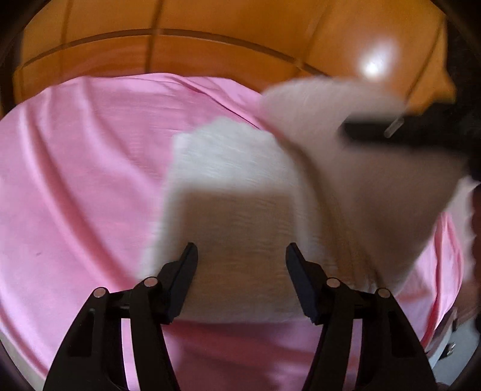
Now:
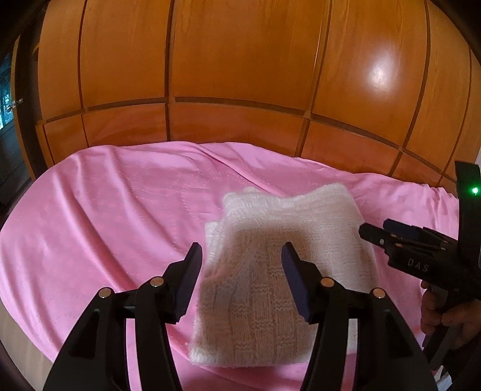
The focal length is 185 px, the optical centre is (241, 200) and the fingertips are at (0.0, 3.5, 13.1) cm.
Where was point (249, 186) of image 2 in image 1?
[226, 112]
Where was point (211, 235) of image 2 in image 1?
[179, 150]
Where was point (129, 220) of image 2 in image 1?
[88, 139]
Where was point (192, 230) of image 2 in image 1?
[159, 146]
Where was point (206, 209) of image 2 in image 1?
[177, 126]
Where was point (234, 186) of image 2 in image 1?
[210, 110]
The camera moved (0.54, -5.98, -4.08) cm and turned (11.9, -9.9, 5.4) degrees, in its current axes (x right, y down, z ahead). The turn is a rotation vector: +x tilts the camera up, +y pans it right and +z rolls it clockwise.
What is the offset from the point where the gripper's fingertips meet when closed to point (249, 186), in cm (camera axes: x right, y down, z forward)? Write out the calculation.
Match in image 1: (226, 112)
Lens distortion: too large to triangulate
Depth: about 38.0 cm
Right of the camera = (x - centre x) * depth / focal length = (249 - 241) * 38.0 / 185 = 1.6 cm
Down from the camera = (y - centre y) * depth / focal length = (186 - 200) * 38.0 / 185 = -2.9 cm
Offset = (right, down, depth) - fingertips = (1.6, -2.9, 38.0) - (0.0, 3.5, 13.1) = (1.6, -6.4, 24.9) cm
Would the fingertips close on that exact spot? no
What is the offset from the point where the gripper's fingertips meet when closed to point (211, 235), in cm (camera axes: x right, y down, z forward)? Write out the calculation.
Match in image 1: (179, 150)
Lens distortion: too large to triangulate
Depth: about 26.0 cm
Right of the camera = (x - centre x) * depth / focal length = (211 - 241) * 26.0 / 185 = -4.2 cm
Down from the camera = (y - centre y) * depth / focal length = (235 - 200) * 26.0 / 185 = 4.9 cm
Offset = (right, down, depth) - fingertips = (-4.2, 4.9, 26.0) - (0.0, 3.5, 13.1) = (-4.2, 1.4, 12.9) cm
Would the fingertips close on that exact spot? no
